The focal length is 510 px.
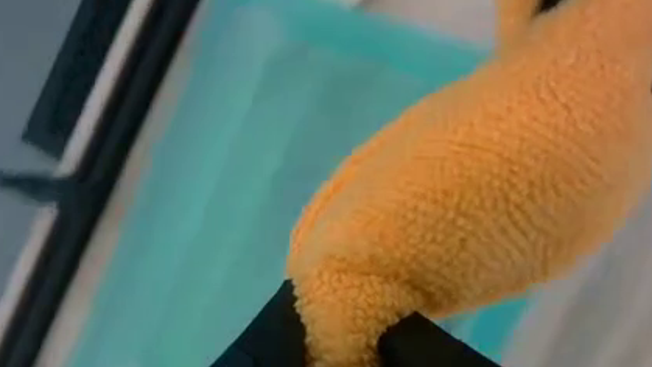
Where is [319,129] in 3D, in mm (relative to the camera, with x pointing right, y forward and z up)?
(-4, 297, 31)

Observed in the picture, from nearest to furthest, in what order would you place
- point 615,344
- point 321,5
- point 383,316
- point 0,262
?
point 383,316 → point 615,344 → point 321,5 → point 0,262

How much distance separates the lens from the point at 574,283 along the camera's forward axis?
0.26 meters

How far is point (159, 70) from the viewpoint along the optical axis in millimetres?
318

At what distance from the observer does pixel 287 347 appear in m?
0.07

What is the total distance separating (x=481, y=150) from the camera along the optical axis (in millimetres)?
89

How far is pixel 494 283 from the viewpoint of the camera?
0.09 meters

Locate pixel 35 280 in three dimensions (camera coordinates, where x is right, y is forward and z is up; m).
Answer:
(-0.186, 0.303, -0.062)

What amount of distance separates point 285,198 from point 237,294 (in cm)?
6.5

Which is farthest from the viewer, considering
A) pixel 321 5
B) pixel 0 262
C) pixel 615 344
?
pixel 0 262

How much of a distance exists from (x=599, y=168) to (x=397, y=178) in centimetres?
3.7

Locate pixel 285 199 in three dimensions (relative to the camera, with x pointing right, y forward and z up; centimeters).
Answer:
(-2.5, 29.7, -1.0)

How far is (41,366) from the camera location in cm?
31.4

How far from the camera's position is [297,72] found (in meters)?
0.30

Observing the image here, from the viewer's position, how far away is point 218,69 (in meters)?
0.31

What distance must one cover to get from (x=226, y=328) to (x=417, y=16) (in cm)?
21.2

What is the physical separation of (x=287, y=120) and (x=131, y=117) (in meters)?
0.10

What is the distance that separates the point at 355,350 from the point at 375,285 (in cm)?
1.1

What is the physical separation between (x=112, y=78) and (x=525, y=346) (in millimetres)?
283

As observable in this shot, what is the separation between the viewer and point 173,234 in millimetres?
309

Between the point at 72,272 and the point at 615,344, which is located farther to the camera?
the point at 72,272

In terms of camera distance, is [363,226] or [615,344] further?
[615,344]
